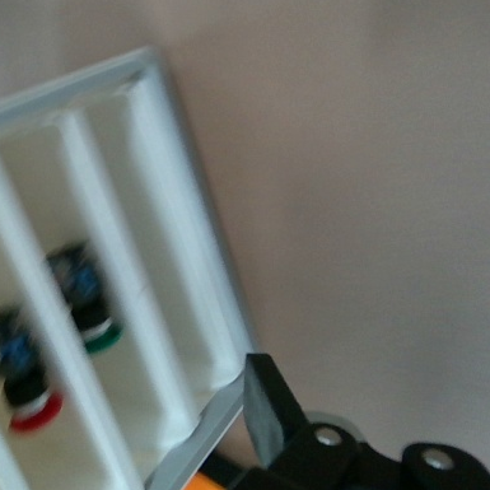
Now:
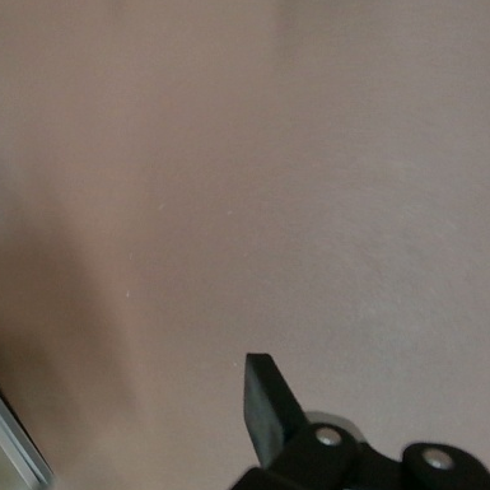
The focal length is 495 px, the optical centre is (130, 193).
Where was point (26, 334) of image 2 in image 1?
[302, 148]
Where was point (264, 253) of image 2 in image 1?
out of view
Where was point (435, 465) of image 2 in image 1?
on the gripper
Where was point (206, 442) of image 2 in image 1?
out of view
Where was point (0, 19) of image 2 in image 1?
out of view
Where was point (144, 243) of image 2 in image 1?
out of view
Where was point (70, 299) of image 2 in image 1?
[415, 84]
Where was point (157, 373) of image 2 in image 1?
out of view
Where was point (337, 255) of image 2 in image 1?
out of view
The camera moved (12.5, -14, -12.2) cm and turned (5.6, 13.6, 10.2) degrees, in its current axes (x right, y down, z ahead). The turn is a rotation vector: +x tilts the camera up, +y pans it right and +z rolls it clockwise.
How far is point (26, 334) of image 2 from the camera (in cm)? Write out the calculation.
In image 1: (302, 148)
Lens distortion: small
With the camera's turn undone = (302, 148) rotated by (-5.6, -13.6, -10.2) degrees = (172, 180)
Parallax in y = 180 - 334 = -154 px
Pixels from centre = 180 - 193 = -13 px
Depth = (focal length · move down - pixels from centre · move ahead) / parallax = (495 · (-14) - (-13) · (-12.2)) / (-154) = (-6930 - 158.6) / (-154) = -7088.6 / (-154) = 46.0 cm
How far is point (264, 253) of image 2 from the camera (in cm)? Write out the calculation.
In image 1: out of view, so can't triangulate
Depth by eye ≈ 32.0 cm
